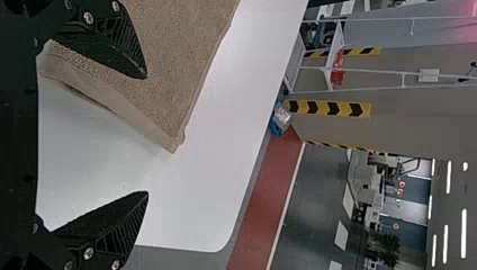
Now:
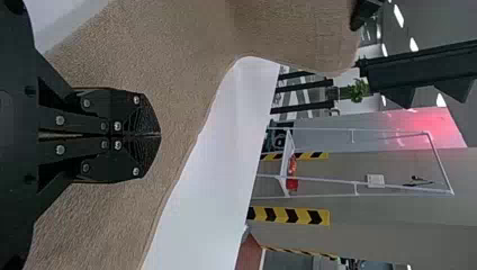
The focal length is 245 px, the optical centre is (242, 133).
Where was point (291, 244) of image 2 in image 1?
[330, 137]
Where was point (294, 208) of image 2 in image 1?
[336, 101]
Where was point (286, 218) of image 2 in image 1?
[327, 111]
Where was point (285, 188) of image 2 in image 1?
[329, 81]
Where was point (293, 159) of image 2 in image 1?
[340, 53]
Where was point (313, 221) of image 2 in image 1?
[353, 113]
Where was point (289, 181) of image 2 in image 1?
[334, 74]
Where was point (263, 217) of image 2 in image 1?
[306, 110]
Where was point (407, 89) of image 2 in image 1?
out of view
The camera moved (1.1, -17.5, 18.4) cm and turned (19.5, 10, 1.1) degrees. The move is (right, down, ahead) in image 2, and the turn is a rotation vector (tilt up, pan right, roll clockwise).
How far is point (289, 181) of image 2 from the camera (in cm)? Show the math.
Match in image 1: (334, 74)
Lens distortion: small
With the camera's turn undone = (334, 74) rotated by (-19.5, -10, -1.1) degrees = (286, 158)
Shift in y = 158 - 181 = -23 px
Pixels from centre = 158 - 133 = 25 px
Depth = (focal length × move down - pixels from centre × move ahead) / shift = (245 × (-17.5) - 25 × 18.4) / (-23) = (-4287.5 - 460) / (-23) = -4747.5 / (-23) = 206.4 cm
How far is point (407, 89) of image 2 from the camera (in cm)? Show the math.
Match in image 1: out of view, so can't triangulate
Depth by eye ≈ 186.0 cm
